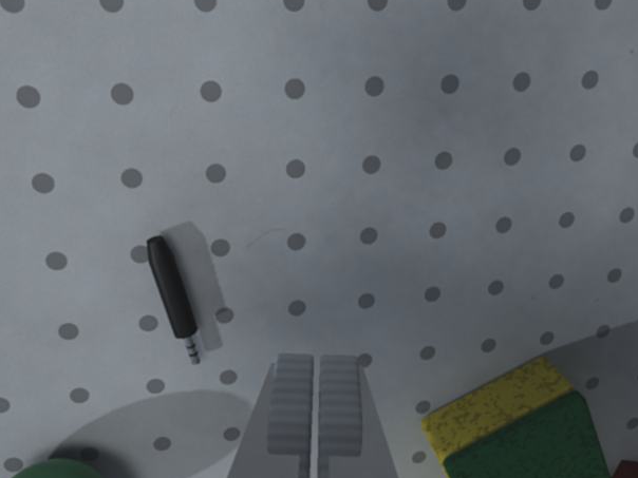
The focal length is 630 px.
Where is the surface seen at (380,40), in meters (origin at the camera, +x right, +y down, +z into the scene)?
(0.020, -0.066, 0.207)

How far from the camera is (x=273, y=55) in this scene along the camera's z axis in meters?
0.20

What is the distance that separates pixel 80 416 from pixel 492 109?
19.0cm

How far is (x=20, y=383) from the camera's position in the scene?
0.23 m

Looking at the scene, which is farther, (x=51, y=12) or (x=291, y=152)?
(x=291, y=152)

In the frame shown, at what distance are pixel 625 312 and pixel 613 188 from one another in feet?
0.20

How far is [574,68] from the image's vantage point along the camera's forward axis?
225mm

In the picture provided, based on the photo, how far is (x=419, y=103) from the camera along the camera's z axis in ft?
0.71

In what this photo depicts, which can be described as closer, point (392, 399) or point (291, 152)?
point (291, 152)

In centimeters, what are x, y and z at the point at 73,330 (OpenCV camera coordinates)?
(-8.7, 3.3, 22.2)

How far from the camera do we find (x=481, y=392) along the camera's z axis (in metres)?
0.27

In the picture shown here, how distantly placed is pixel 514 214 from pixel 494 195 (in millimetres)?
13

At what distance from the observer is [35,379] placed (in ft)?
0.74

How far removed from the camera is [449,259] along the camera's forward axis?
24.5cm

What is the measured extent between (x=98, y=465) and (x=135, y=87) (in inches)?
5.84

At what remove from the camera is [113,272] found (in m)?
0.22

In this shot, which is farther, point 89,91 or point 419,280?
point 419,280

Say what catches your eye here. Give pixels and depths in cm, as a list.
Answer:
- plug (172, 293): 21.5 cm
- block (635, 477): 29.9 cm
- sponge (520, 436): 24.5 cm
